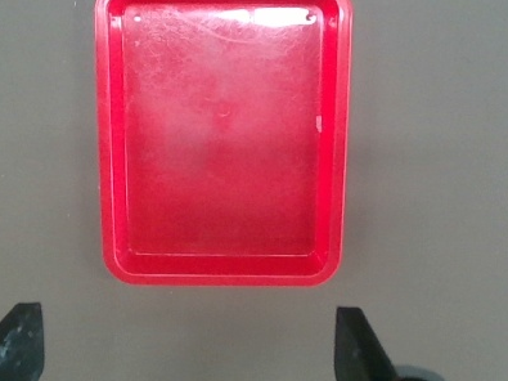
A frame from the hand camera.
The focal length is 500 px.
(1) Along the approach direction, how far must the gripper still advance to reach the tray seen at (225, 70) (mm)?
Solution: The fingertips would draw level with the tray seen at (225, 70) after a forward move of 397 millimeters.
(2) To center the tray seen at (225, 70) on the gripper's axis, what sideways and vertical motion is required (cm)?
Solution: To center the tray seen at (225, 70) on the tool axis, the gripper moves 1.3 centimeters to the right and 8.7 centimeters up.
